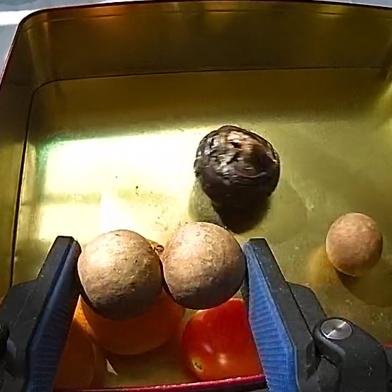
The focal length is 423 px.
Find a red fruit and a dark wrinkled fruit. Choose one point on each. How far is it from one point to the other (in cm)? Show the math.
Red fruit: at (214, 342), depth ≈ 12.1 cm
Dark wrinkled fruit: at (236, 168), depth ≈ 17.1 cm
Gap across the image ≈ 5.4 cm
Depth gap = 17.1 - 12.1 = 5.0 cm
Distance = sqrt(gap across the image^2 + depth gap^2) = sqrt(5.4^2 + 5.0^2) = 7.4 cm
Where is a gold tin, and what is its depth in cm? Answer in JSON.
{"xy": [226, 37], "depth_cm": 22.9}
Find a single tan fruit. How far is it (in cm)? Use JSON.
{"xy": [354, 243], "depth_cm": 15.2}
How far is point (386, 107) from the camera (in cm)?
23.0
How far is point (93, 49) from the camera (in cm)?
22.4
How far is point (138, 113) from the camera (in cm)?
22.1
